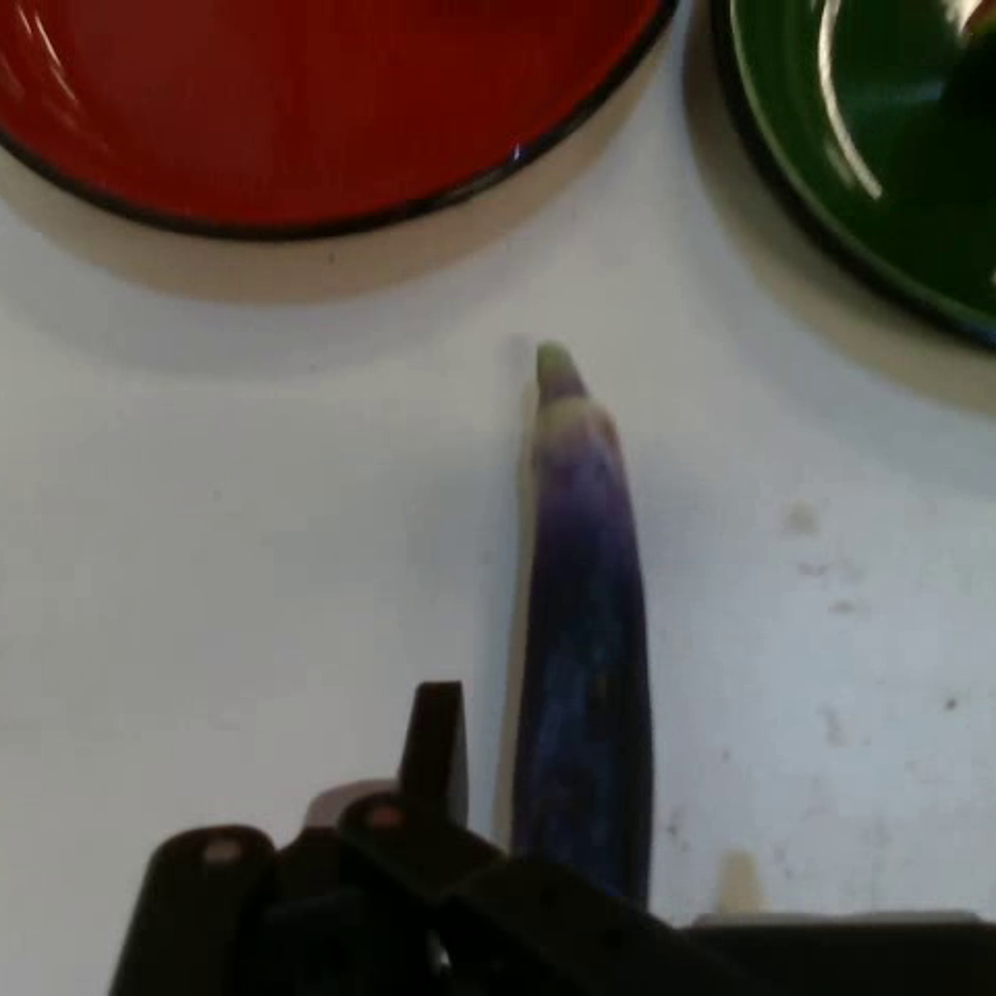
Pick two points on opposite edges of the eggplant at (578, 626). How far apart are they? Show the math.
Real span ≈ 3.2 cm
Endpoints: (521, 626), (646, 626)
Apparent span = 646 − 521 = 125 px
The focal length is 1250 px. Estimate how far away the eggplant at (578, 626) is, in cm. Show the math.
Distance from the camera = focal length × real span / apparent span = 1250 × 3.2 / 125 = 32.0 cm
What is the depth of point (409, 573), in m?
0.358
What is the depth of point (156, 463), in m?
0.374
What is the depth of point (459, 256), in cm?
38.4
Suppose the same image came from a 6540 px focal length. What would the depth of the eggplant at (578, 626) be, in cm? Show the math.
Distance from the camera = focal length × real span / apparent span = 6540 × 3.2 / 125 = 167.4 cm
